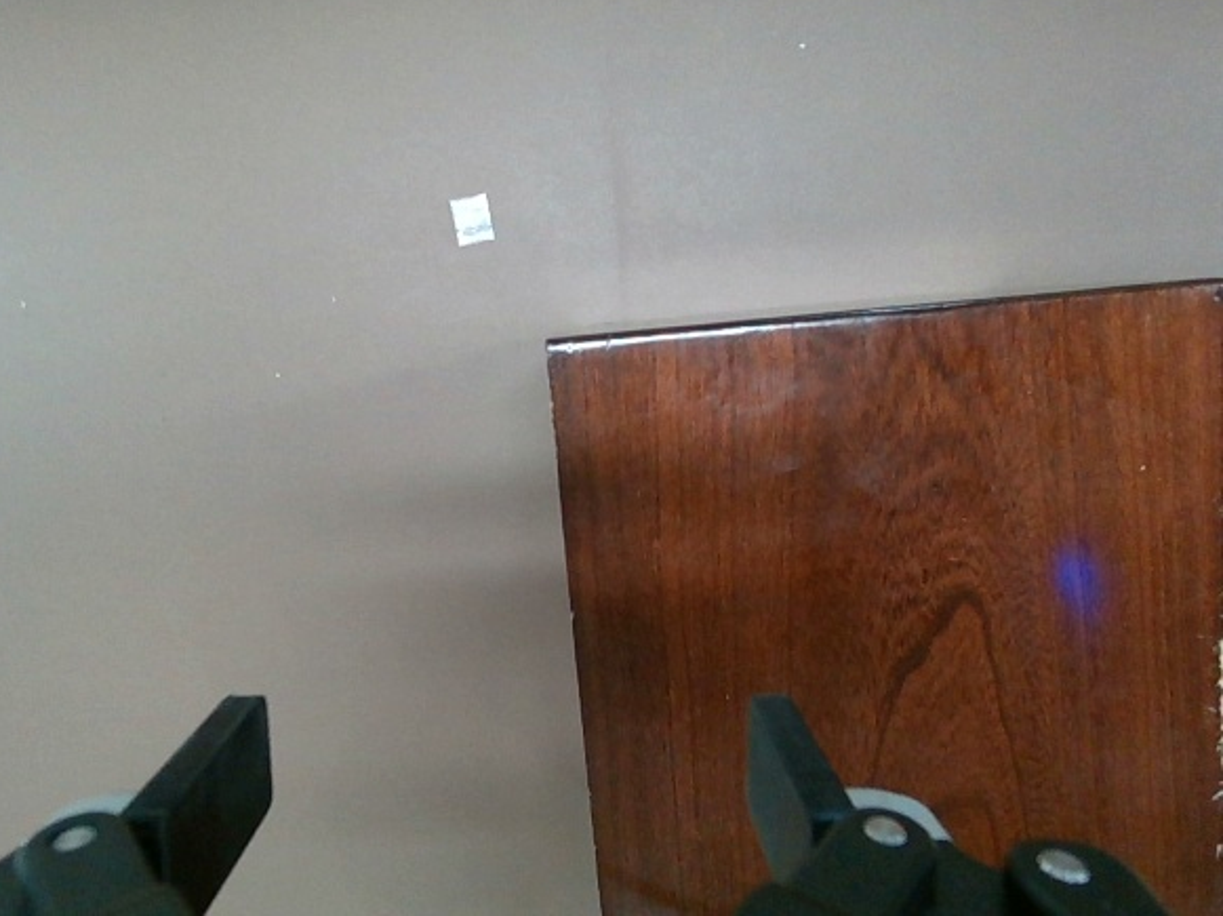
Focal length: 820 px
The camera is 32.3 cm above the table.
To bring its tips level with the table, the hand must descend 16.9 cm.
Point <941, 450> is 0.0 cm above the table.
